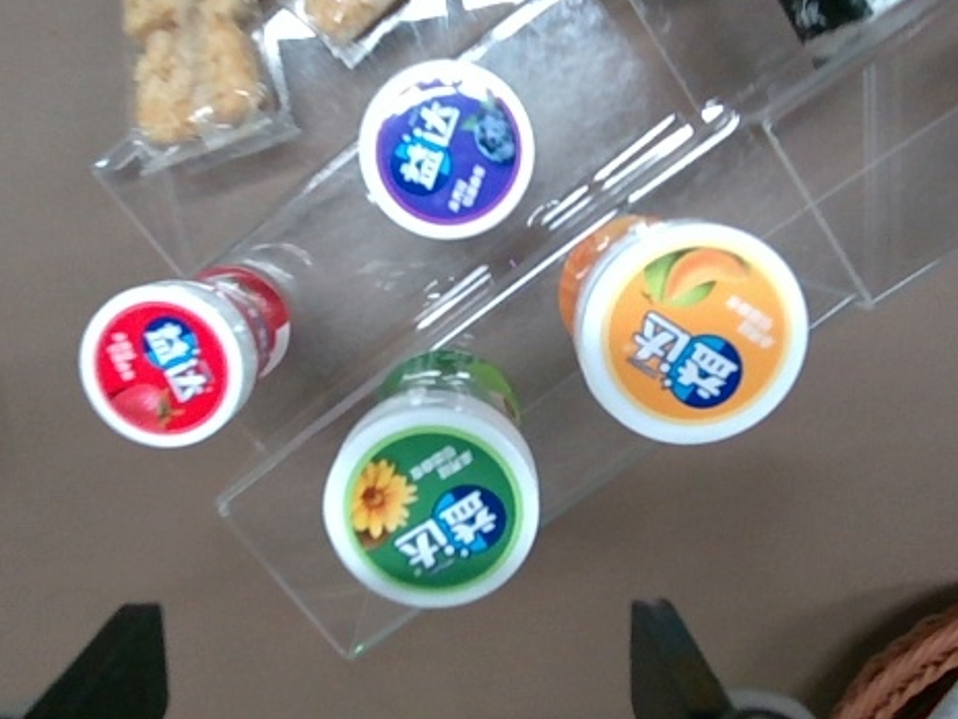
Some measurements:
Would the gripper still be short of the red gum at (174,358) after advancing 20 centimeters in the direction it points?
A. Yes
B. No
B.
How far sideways must you move the gripper to be aligned with the red gum at (174,358)?
A. left by 8 centimeters
B. right by 8 centimeters
A.
Fingertips to the orange gum at (692,329): how far?
A. 4 centimeters
B. 2 centimeters
C. 9 centimeters
D. 1 centimeter
C.
How much reach is still needed along the approach axis to get level with the green gum at (430,501)?
A. 5 centimeters
B. 11 centimeters
C. 7 centimeters
A.
